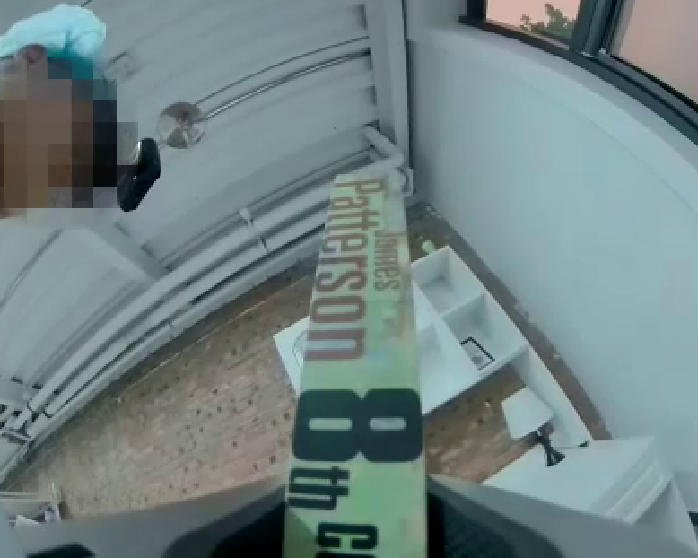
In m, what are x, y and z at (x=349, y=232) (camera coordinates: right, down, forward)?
(0.000, -0.022, 0.128)

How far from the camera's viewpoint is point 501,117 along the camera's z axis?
1093mm

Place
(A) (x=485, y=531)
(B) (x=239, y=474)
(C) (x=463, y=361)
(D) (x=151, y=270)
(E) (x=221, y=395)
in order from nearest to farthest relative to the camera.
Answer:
1. (A) (x=485, y=531)
2. (C) (x=463, y=361)
3. (B) (x=239, y=474)
4. (E) (x=221, y=395)
5. (D) (x=151, y=270)

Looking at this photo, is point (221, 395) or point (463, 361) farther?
point (221, 395)

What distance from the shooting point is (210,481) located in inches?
46.80

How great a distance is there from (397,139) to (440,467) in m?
2.01

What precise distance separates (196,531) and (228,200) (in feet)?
6.64

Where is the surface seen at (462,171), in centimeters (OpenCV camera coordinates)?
(65.9, -66.2, 155.0)

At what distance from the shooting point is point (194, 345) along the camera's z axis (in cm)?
173.5

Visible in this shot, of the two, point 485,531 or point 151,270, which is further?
point 151,270

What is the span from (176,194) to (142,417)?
1.53m

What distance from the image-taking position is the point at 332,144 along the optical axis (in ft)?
6.25

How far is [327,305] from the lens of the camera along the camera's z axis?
10.7cm

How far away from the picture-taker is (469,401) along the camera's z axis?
1.22 m

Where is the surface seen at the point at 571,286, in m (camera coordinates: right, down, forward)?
(1.046, -0.013, 1.072)

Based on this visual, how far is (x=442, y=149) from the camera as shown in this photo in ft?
5.34

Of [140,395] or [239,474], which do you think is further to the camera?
[140,395]

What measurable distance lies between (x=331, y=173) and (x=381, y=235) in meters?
2.05

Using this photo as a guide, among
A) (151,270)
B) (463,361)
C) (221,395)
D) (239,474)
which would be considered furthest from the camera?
(151,270)

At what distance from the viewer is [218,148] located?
1548 mm

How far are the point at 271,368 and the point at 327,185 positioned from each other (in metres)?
1.13

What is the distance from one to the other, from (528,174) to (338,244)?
4.436ft

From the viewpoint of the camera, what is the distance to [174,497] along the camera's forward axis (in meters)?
1.15
